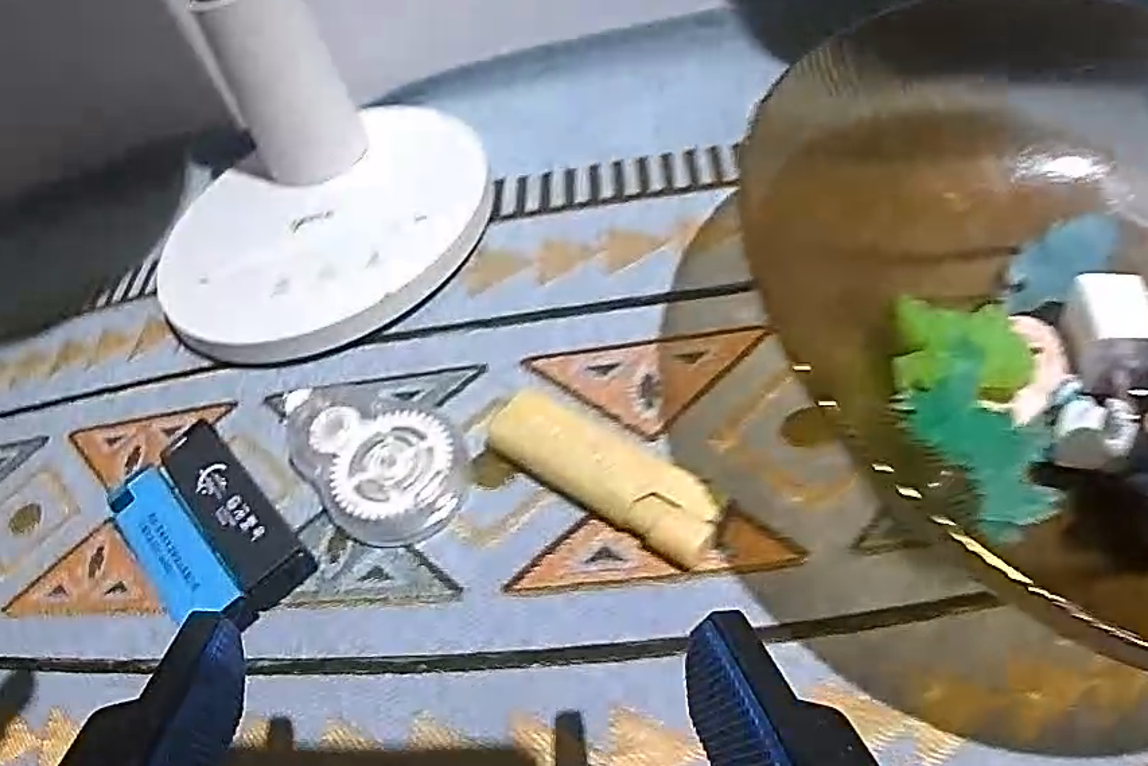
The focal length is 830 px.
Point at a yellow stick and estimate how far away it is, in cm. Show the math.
Pixel: (604, 475)
Edges: (585, 508), (629, 437)
Size in the image = √((629 − 585)² + (508 − 437)²) = 84 px
Actual size ≈ 2.5 cm
Distance = focal length × actual size / size in the image = 830 × 2.5 / 84 = 24.7 cm
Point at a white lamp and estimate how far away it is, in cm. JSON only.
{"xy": [315, 253], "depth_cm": 33.6}
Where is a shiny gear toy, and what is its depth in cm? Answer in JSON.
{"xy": [389, 475], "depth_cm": 25.8}
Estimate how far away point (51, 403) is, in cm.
35.7
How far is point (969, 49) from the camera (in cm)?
24.6
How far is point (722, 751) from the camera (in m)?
0.101
